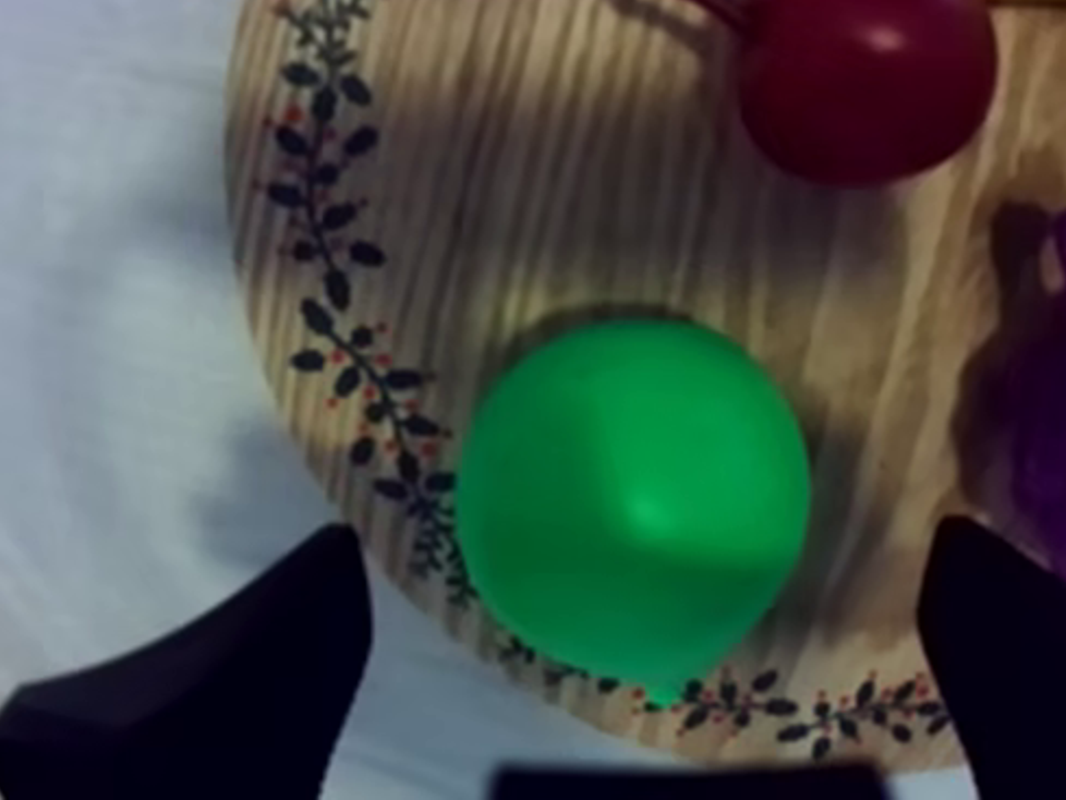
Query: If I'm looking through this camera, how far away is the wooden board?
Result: ~7 in
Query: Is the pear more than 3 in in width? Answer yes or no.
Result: no
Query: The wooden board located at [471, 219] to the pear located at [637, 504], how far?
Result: ~3 in
